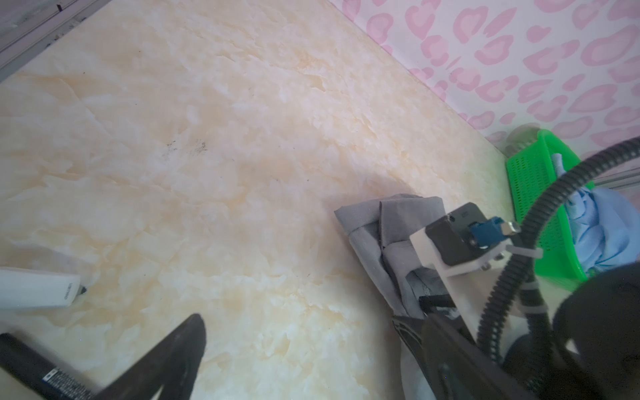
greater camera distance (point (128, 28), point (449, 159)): point (449, 159)
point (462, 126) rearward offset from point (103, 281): 390 mm
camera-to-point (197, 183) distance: 256 mm
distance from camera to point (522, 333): 152 mm
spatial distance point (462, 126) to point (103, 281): 743 mm
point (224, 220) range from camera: 257 mm
